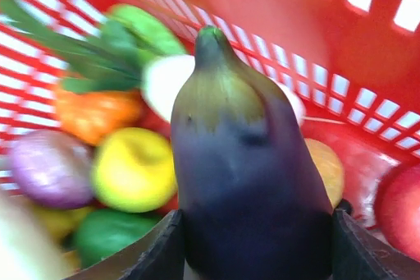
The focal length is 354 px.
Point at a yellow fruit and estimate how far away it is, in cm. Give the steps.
Location: (133, 168)
Endpoints: (128, 127), (138, 212)
Size in the image = sqrt((138 - 128)^2 + (212 - 127)^2) = 86 px
Physical size ≈ 7.3 cm
Distance = focal length * physical size / size in the image = 354 * 7.3 / 86 = 30.0 cm
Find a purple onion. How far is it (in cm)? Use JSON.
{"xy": [50, 168], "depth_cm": 27.7}
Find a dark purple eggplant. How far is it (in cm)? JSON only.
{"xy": [252, 173], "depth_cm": 11.4}
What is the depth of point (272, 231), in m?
0.118
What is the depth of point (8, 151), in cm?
28.1
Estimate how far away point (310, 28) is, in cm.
17.1
